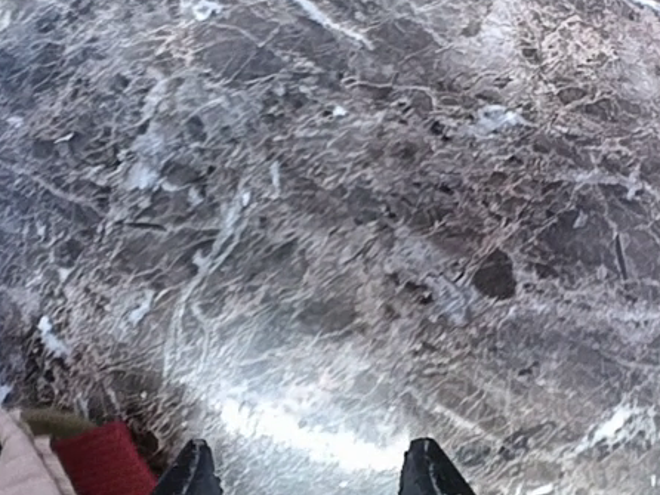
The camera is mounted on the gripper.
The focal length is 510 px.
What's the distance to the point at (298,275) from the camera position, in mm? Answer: 176 mm
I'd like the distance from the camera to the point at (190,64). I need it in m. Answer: 0.176 m
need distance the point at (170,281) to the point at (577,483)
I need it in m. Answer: 0.177 m
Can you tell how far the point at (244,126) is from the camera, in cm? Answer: 17.5 cm
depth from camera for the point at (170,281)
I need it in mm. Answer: 180 mm
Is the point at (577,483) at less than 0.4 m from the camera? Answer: yes
